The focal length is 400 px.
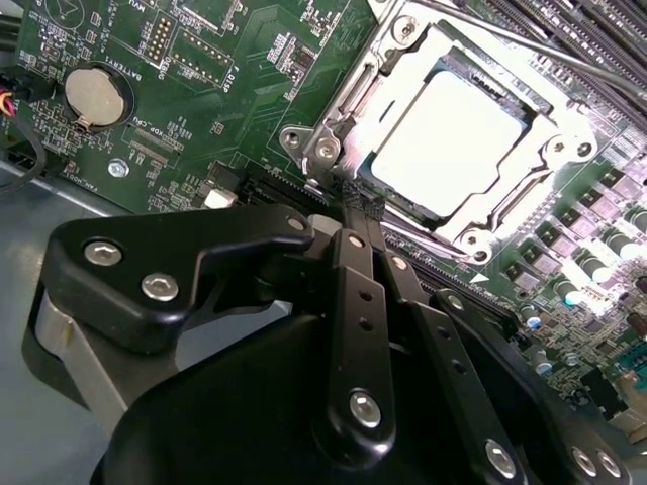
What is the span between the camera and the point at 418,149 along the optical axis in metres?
0.14

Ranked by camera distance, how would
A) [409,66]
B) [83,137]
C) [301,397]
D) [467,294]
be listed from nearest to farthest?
[301,397], [409,66], [83,137], [467,294]

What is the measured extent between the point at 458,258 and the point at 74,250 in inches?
5.69

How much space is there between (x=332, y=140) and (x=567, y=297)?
0.12 m

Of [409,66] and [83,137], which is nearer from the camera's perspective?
[409,66]

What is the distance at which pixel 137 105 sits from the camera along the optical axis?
0.14 metres

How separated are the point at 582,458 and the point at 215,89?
5.69 inches

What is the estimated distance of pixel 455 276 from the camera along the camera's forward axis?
0.18 meters

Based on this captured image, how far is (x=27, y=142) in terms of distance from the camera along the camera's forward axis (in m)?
0.15

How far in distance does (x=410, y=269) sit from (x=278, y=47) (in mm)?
85

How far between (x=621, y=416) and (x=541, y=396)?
0.14 m

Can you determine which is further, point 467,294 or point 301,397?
point 467,294

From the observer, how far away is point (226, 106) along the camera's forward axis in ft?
0.47

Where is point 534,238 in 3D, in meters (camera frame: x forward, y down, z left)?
(0.168, -0.001, -0.089)

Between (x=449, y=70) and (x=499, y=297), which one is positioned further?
(x=499, y=297)

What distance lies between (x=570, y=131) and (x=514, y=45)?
1.53 inches

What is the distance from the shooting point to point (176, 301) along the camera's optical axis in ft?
0.23

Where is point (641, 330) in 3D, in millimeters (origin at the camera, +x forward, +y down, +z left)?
(182, 42, -147)

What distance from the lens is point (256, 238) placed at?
98 mm

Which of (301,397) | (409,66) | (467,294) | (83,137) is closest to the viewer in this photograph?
(301,397)

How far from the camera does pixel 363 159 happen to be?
14.5 cm

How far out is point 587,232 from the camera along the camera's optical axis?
15.8 centimetres

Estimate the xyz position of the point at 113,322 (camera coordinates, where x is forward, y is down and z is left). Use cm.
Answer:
(6.7, 1.4, 3.5)
